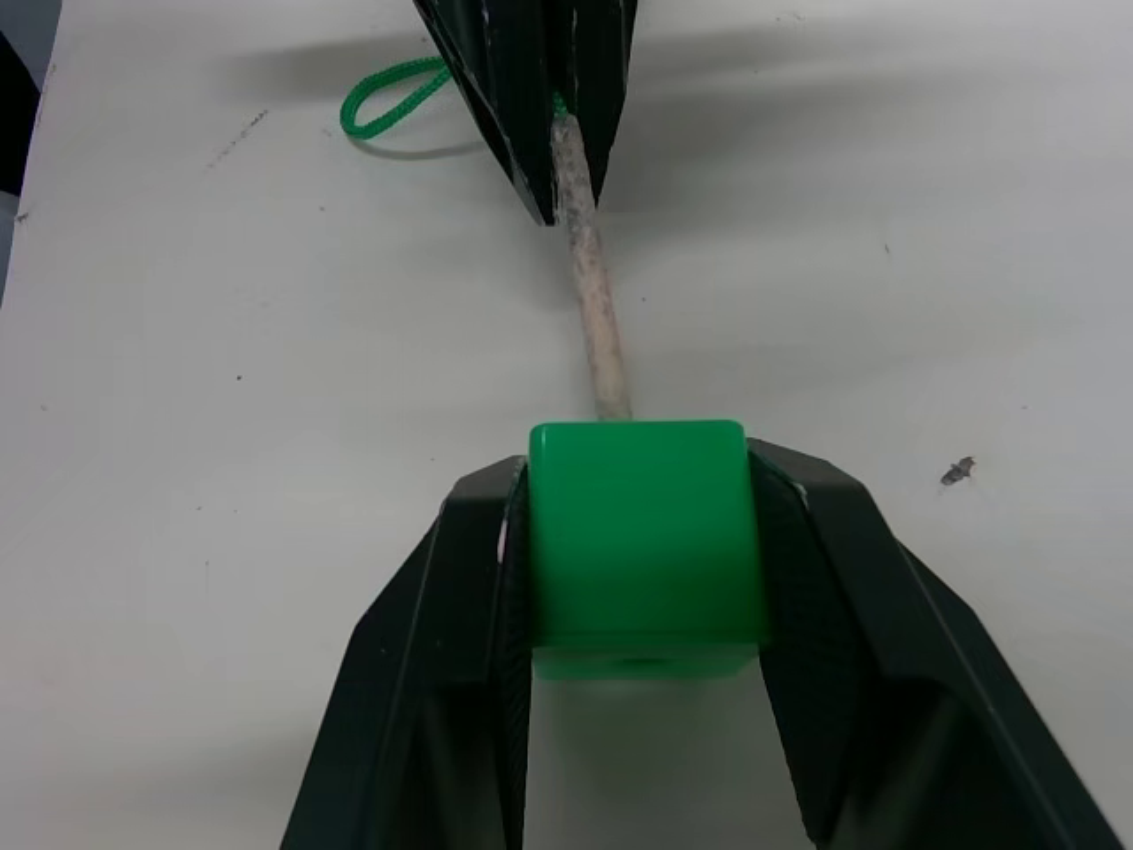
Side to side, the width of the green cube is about 2.6 centimetres.
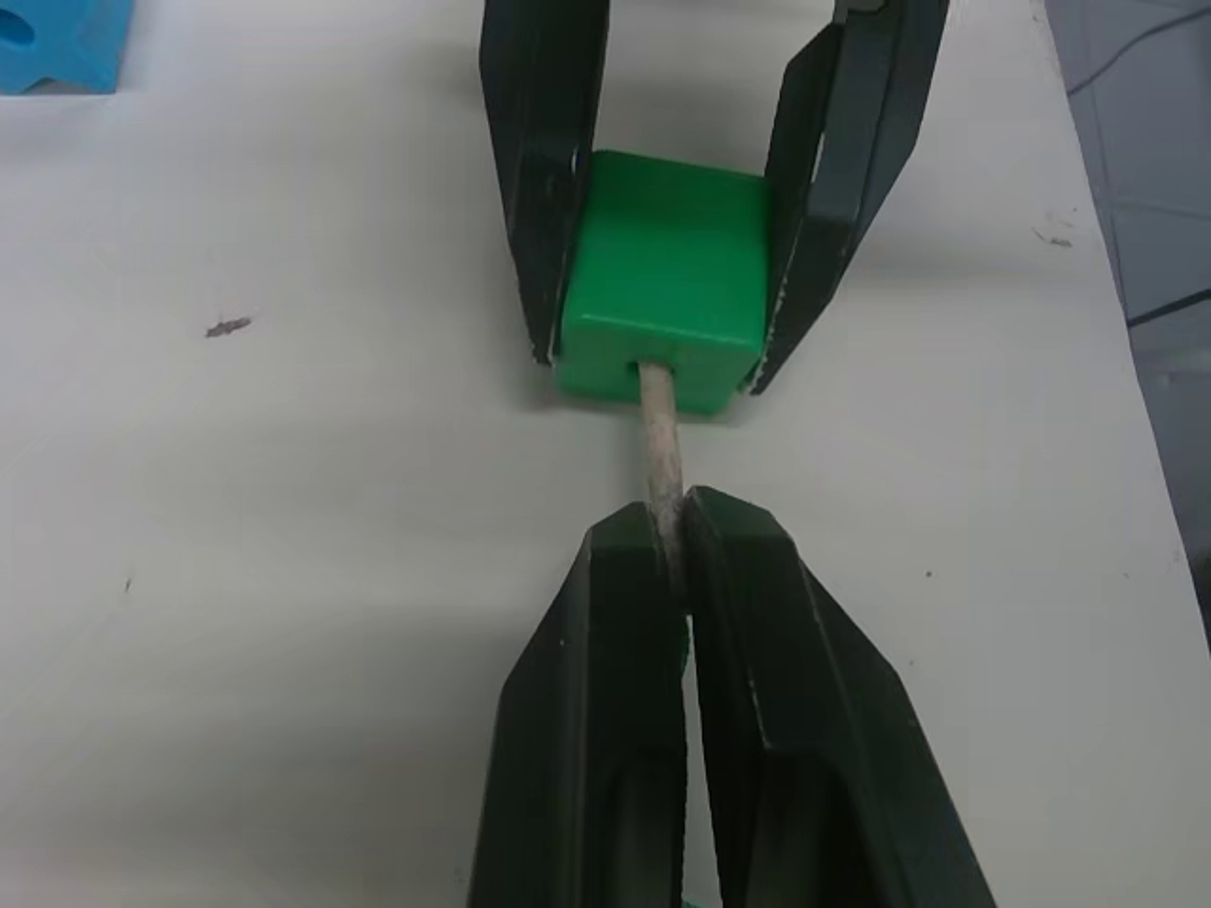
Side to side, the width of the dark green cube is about 2.8 centimetres.
